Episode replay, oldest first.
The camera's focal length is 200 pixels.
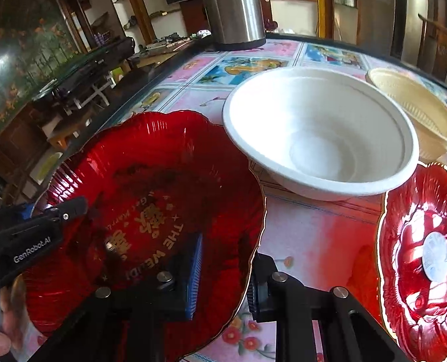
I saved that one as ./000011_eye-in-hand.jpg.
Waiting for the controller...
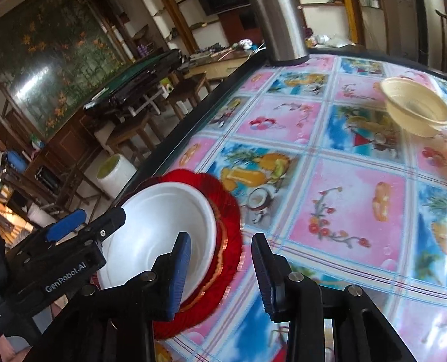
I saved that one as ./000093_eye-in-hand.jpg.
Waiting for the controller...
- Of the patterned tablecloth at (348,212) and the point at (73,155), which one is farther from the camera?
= point at (73,155)
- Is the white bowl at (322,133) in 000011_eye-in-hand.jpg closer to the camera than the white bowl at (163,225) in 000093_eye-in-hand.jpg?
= Yes
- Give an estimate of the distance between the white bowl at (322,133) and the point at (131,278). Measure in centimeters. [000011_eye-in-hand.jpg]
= 21.6
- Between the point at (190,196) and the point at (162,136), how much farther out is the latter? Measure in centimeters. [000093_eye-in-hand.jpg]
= 142.2
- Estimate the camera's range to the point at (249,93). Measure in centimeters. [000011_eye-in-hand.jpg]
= 16.4
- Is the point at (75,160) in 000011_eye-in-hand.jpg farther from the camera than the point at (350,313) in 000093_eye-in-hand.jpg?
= Yes
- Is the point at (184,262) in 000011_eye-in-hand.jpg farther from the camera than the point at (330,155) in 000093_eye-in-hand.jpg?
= No
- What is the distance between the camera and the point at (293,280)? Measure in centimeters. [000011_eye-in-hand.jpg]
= 7.2
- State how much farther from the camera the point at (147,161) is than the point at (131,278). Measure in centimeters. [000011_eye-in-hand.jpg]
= 6.2
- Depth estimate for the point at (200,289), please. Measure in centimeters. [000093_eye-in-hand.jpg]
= 14.9
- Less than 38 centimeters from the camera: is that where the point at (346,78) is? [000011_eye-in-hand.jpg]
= Yes
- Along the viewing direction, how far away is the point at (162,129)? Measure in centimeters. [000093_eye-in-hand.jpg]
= 213.0
